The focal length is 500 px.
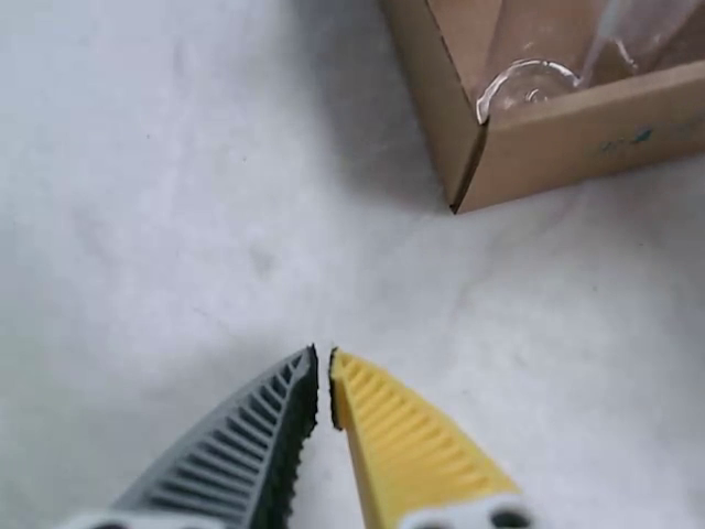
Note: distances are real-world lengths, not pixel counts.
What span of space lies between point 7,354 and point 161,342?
5.6 centimetres

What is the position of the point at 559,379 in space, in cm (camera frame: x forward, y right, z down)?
(16.1, 6.6, 3.6)

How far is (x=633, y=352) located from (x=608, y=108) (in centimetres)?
7.8

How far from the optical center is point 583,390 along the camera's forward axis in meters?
0.160

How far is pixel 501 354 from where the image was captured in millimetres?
164

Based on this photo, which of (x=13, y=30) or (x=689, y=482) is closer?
(x=689, y=482)

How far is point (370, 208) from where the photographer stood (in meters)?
0.180

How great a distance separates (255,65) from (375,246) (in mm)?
87

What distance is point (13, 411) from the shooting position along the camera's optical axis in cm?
17.2

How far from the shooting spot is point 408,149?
18.5 cm

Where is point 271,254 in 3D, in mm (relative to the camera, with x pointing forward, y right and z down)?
(178, -30, -5)

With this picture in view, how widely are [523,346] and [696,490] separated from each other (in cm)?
6.6

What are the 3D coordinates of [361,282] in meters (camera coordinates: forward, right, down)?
(0.174, 0.003, 0.005)

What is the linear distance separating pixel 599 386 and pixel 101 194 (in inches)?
7.40

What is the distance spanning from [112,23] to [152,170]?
6.8 centimetres

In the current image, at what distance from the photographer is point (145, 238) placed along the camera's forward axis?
0.183 meters

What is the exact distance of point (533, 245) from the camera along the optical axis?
0.565 ft

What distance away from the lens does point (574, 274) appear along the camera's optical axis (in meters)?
0.167

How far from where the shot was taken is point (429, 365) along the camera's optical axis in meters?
0.165
